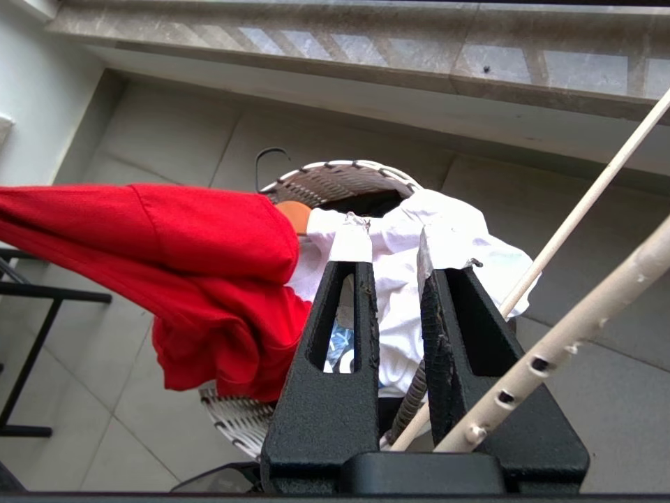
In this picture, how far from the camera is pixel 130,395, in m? I'd estimate 1.150 m.
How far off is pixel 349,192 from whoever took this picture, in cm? Depth: 57.9 cm.
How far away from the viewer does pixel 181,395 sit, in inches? That's 41.6 in.
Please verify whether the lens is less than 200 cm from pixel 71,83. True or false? true
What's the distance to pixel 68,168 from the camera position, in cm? About 147.2 cm from the camera.
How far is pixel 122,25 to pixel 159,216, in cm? Close to 86.9 cm.
